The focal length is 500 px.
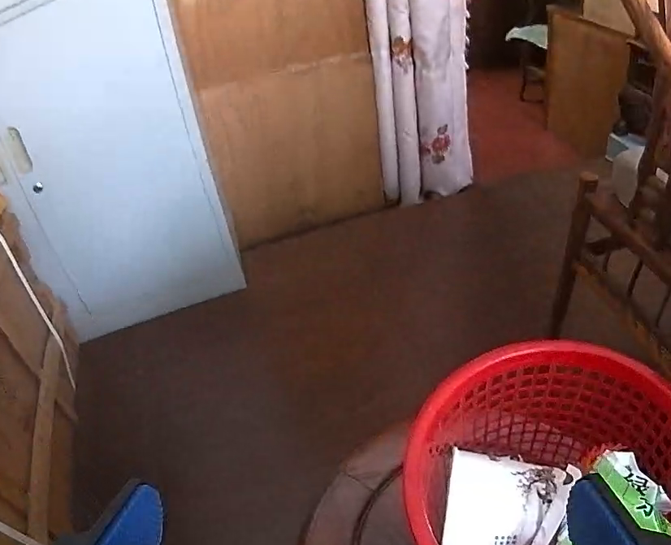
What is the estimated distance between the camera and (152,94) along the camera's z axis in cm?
94.8

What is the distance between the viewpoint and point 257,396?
103.7cm

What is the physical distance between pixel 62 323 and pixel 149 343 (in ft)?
0.77

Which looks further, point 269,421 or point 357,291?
point 357,291

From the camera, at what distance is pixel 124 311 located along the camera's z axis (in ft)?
4.03

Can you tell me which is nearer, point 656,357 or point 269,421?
point 656,357

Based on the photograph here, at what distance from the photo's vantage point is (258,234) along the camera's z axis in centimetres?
166.1

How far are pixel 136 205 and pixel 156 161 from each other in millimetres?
117

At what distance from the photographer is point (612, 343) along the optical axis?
101.1 centimetres

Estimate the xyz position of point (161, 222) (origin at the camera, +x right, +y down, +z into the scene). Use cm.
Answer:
(-41.2, -12.5, 113.7)

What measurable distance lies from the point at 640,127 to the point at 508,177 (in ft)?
1.94

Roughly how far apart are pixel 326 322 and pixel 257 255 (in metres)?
0.36

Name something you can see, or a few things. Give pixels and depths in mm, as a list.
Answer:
- white cabinet [40,90]: 841 mm
- pale flowered curtain [422,9]: 1330 mm
- wooden chair [639,205]: 625 mm
- brown carpet floor [300,309]: 1232 mm

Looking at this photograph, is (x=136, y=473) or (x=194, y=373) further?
(x=194, y=373)

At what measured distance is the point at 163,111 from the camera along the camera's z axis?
0.98 m

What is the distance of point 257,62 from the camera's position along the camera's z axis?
1349 millimetres

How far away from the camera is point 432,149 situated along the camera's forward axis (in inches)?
63.72

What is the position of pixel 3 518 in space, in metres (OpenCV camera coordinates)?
(-0.526, 0.355, 0.580)
